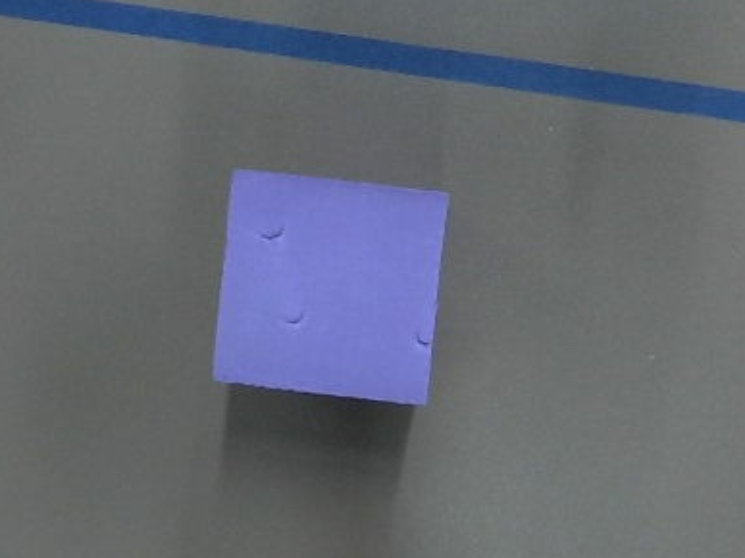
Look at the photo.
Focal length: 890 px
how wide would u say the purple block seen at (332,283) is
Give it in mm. 61 mm.
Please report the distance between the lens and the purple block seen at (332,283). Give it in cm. 24.8 cm.
